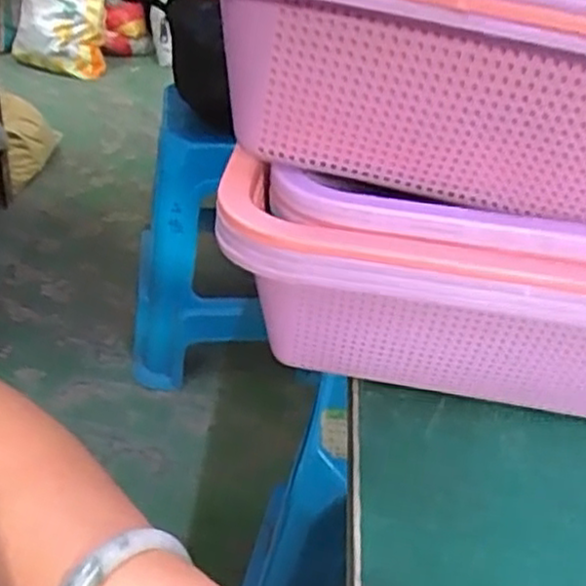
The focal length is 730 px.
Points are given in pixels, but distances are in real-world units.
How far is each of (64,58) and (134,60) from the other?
0.729 ft

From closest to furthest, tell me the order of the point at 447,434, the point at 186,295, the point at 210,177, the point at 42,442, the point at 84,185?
the point at 42,442 < the point at 447,434 < the point at 210,177 < the point at 186,295 < the point at 84,185

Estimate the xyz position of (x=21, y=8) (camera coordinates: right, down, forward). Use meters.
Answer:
(-0.867, -0.906, 2.339)

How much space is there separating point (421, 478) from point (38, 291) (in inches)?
54.02

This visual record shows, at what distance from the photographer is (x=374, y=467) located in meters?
0.318

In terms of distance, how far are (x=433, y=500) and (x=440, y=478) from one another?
0.044 ft

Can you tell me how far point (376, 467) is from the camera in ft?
1.041

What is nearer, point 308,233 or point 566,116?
point 566,116

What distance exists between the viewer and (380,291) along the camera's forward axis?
28.9 centimetres

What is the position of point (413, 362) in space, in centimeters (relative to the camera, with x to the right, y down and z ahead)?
(5.4, 3.2, 33.5)

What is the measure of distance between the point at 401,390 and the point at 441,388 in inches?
0.75

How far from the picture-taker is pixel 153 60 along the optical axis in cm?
240.8

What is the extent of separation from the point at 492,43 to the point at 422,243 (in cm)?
7.3

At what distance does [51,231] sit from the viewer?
1.679 meters

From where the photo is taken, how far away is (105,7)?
93.41 inches

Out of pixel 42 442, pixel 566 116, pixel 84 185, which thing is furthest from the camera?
pixel 84 185

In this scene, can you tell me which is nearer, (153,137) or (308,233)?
(308,233)

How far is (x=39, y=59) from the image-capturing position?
2374mm

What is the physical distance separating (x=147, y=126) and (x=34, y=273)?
0.712 m

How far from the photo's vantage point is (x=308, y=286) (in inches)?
11.50

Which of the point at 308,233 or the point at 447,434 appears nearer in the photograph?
the point at 308,233

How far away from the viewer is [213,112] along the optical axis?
1.023 m

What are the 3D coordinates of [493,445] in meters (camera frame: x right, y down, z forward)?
(0.090, 0.069, 0.333)
